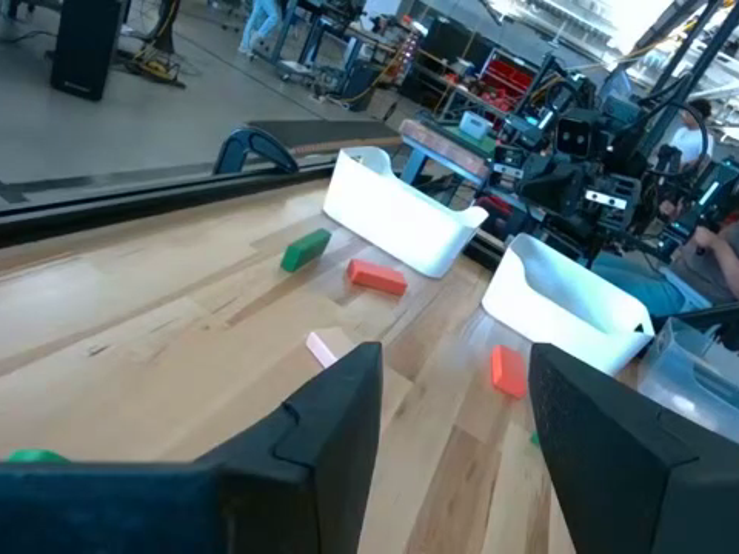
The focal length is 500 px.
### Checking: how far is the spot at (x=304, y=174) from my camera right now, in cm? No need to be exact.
It's 71 centimeters away.

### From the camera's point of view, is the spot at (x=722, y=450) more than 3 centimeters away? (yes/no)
yes

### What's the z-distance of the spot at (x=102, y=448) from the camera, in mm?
The spot at (x=102, y=448) sits about 261 millimeters away.

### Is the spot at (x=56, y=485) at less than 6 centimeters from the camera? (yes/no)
yes

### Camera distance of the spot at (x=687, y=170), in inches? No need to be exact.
22 inches, roughly.

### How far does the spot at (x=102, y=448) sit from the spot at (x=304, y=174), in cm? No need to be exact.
Estimated: 51 centimeters.

